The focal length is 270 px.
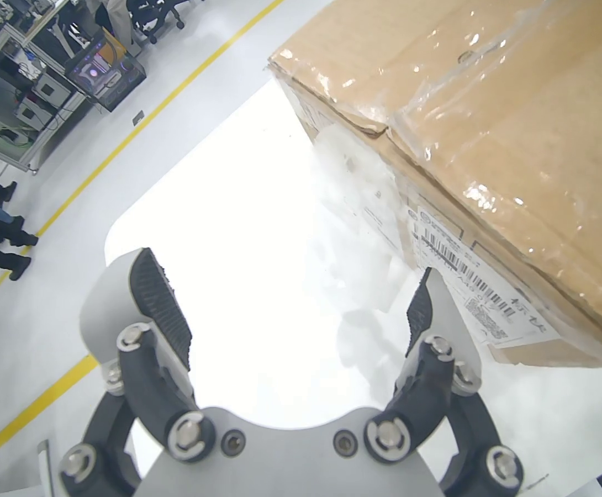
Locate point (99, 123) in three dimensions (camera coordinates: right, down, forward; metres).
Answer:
(-1.976, -1.228, 2.465)

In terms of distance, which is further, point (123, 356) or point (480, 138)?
point (480, 138)

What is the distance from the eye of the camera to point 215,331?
32.1 centimetres

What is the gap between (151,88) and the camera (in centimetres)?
227.5

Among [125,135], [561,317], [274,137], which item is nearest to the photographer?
[561,317]

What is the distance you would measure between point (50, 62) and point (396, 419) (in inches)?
141.70

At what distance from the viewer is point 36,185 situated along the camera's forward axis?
261.7 cm

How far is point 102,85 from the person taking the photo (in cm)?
231.2

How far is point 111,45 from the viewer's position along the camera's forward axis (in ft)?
7.12

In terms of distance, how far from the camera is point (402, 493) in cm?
4.9

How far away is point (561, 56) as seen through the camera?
0.331 feet

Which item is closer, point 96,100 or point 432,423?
point 432,423

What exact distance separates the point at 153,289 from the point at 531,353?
18.4cm

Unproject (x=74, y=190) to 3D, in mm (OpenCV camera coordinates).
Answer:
(-1958, -508, 2146)

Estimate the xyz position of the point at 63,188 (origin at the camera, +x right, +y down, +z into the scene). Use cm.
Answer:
(-217.5, -55.3, 225.8)

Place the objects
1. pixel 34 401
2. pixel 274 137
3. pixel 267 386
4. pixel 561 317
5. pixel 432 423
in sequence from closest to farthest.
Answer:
1. pixel 432 423
2. pixel 561 317
3. pixel 267 386
4. pixel 274 137
5. pixel 34 401

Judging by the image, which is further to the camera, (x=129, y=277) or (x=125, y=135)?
(x=125, y=135)

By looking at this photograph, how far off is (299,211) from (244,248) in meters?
0.09

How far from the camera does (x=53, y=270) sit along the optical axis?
179.7 centimetres

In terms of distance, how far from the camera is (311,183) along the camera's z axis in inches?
13.44

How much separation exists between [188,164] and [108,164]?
2171mm

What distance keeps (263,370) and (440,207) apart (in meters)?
0.24

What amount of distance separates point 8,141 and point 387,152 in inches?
158.13
